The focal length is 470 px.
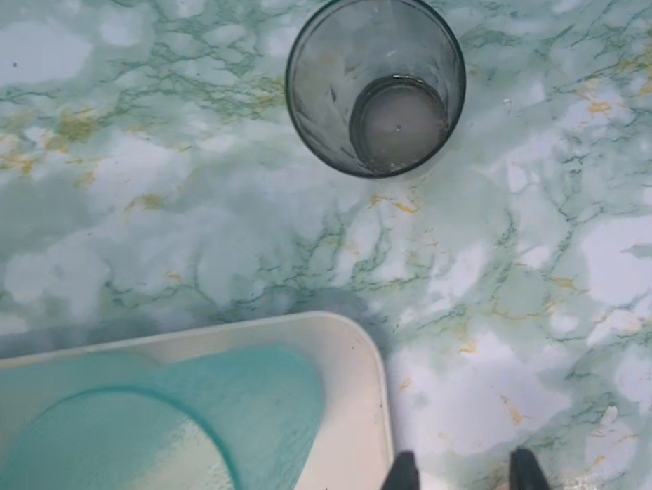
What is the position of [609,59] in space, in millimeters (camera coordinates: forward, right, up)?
(234, 161, 99)

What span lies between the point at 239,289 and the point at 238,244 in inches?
0.92

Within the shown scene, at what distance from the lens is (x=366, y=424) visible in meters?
0.263

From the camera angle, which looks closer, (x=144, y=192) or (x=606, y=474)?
(x=606, y=474)

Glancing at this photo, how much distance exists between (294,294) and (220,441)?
0.123 meters

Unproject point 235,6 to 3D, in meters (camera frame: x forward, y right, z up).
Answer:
(0.292, -0.050, 0.132)

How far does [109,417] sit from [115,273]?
15.2 cm

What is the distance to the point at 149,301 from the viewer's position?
0.979 ft

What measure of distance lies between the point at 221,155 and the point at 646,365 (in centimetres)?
26.1

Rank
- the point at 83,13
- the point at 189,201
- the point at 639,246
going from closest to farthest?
the point at 639,246
the point at 189,201
the point at 83,13

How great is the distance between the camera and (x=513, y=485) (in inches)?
3.45

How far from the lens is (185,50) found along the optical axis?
0.980 ft

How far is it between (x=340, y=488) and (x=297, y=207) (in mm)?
143

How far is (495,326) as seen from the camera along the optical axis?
0.248m

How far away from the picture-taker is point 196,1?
29.8 centimetres

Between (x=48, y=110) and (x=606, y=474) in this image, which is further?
(x=48, y=110)

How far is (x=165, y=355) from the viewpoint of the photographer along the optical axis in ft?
0.956

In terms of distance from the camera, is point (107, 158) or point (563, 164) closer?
point (563, 164)

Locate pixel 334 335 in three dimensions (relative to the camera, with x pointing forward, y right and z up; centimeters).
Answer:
(26.8, 0.8, -4.5)

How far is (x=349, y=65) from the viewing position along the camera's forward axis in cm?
23.4

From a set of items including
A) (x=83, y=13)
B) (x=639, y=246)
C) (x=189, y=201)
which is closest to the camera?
(x=639, y=246)

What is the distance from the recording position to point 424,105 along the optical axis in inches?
10.20
